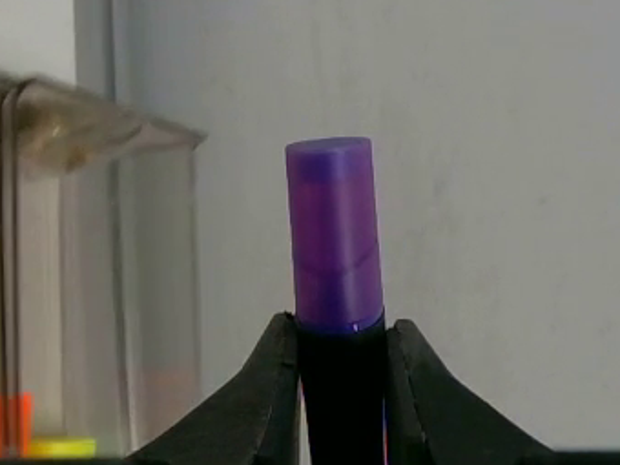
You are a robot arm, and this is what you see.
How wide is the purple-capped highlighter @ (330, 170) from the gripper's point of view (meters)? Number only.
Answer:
0.014
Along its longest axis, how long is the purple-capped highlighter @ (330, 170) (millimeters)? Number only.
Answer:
32
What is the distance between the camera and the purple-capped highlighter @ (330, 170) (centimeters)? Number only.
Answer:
11.6
